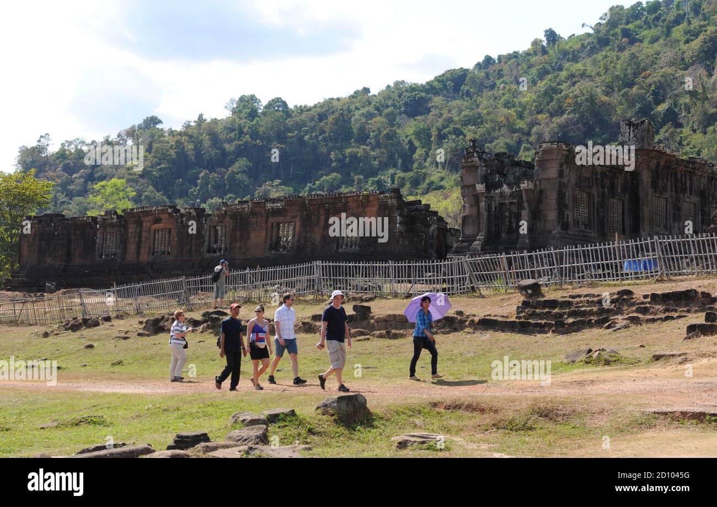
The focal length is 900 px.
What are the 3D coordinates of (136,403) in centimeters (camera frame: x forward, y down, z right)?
(1463, 244, -362)

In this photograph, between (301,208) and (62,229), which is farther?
(62,229)

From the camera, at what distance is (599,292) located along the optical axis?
2180cm

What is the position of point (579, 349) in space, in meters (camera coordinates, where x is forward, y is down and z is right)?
(17.36, 1.86, 4.27)

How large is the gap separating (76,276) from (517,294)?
84.7 ft

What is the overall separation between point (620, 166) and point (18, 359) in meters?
22.1

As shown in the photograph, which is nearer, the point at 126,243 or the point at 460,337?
the point at 460,337

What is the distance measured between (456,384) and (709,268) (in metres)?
10.2

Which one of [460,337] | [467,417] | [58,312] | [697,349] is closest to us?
[467,417]

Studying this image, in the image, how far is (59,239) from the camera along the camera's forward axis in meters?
43.9

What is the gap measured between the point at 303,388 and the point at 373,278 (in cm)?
1233

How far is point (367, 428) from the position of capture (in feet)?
37.1

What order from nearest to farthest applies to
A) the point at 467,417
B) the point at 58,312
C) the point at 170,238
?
the point at 467,417 → the point at 58,312 → the point at 170,238

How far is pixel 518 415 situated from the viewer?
11.6m

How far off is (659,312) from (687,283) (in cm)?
278

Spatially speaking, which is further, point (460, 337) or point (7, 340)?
point (7, 340)

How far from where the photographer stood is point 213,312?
2588cm

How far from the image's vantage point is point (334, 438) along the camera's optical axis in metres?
10.9

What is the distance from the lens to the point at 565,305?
68.8ft

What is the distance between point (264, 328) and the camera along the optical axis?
622 inches

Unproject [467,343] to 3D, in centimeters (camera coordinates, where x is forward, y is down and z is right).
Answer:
(2000, 200, 244)

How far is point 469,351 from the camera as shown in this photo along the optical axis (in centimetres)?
1916

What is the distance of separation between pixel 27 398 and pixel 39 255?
29.7m
